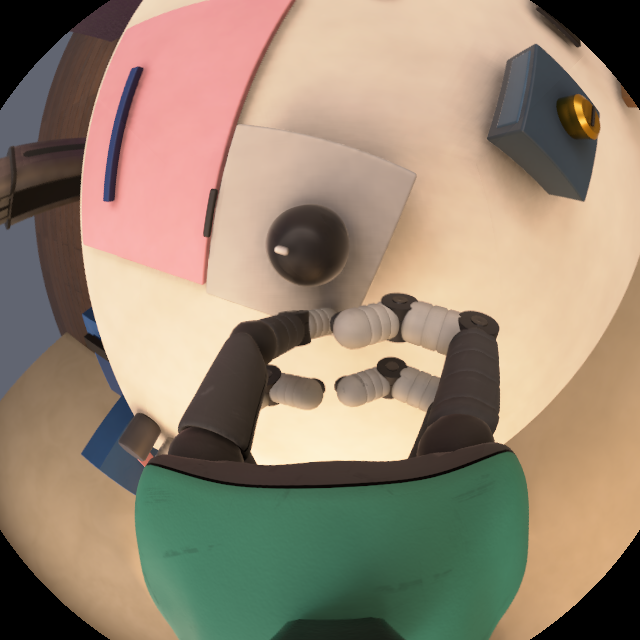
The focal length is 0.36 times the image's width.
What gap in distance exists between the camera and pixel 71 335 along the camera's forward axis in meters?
1.613

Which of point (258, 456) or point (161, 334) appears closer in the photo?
point (161, 334)

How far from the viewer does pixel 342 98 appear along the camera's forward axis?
0.364 feet

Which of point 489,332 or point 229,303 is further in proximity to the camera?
point 229,303

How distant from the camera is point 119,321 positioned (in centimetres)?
24.7

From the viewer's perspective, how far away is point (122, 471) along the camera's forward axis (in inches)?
15.75

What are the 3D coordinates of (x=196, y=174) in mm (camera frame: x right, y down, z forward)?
(-100, -117, 141)

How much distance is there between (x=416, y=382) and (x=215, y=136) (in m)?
0.213

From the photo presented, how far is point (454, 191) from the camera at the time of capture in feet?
0.449

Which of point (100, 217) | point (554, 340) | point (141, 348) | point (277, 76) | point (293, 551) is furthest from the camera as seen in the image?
point (141, 348)

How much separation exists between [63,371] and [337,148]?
9.851 ft

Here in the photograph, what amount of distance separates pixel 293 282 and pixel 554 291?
10.88 inches

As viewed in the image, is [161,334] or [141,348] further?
[141,348]

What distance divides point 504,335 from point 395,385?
0.188 m

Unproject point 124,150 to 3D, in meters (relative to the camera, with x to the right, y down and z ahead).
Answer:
(-0.193, -0.167, 0.123)

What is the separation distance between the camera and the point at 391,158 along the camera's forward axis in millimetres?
133

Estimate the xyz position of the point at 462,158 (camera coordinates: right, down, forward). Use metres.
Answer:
(0.109, -0.123, 0.122)

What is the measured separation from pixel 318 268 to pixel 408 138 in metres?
0.130

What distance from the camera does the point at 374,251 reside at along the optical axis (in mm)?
118

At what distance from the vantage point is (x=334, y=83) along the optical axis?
10.4cm

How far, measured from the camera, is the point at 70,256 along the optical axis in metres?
1.063

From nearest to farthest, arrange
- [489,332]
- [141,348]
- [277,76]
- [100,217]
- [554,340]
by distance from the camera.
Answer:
[489,332] → [277,76] → [100,217] → [554,340] → [141,348]

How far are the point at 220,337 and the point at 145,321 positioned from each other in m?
0.118
